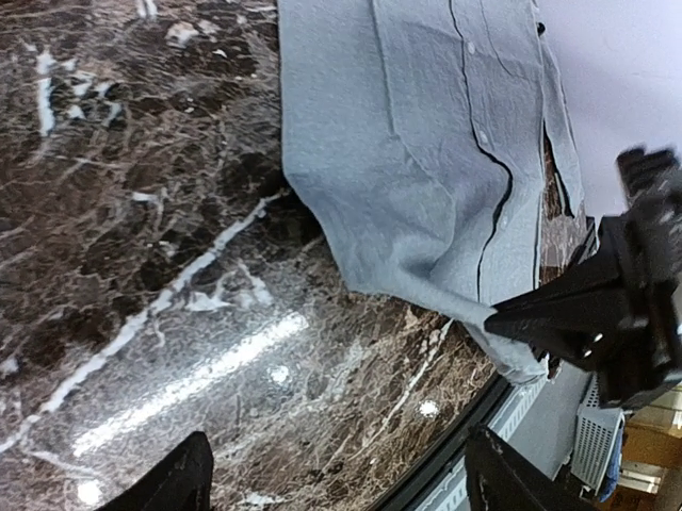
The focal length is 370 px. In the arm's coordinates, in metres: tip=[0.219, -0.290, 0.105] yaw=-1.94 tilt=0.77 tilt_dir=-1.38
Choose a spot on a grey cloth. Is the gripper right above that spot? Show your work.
Grey cloth: pixel (418, 103)
Spot straight below the gripper: (216, 366)
Error right in the picture: about 0.145 m
Error up in the picture: about 0.157 m
Picture right, in the arm's axes = (cos(yaw), sin(yaw)) = (cos(-1.94), sin(-1.94)) = (-0.361, -0.933)
Picture up, in the arm's axes = (-sin(yaw), cos(yaw)) = (0.933, -0.361)
Move = error right * picture right + error up * picture up = 0.145 * (-0.361, -0.933) + 0.157 * (0.933, -0.361) = (0.094, -0.192) m
Target = tip + move = (0.219, -0.290) + (0.094, -0.192) = (0.313, -0.482) m
Length of the move = sqrt(0.094^2 + (-0.192)^2) = 0.214 m
Lined up (within 0.02 m)? 0.214 >= 0.02, so no
